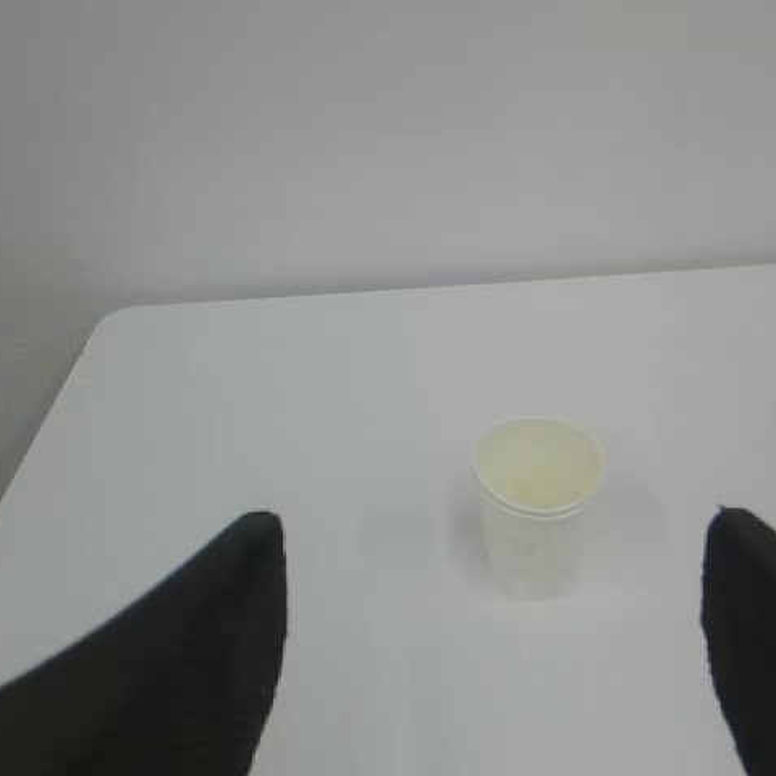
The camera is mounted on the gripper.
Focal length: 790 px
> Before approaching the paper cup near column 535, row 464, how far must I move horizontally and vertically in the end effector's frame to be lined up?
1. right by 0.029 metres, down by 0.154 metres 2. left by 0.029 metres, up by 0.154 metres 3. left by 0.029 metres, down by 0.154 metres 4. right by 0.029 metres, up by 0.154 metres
1.
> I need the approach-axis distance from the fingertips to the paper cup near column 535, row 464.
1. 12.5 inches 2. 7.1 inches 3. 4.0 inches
1.
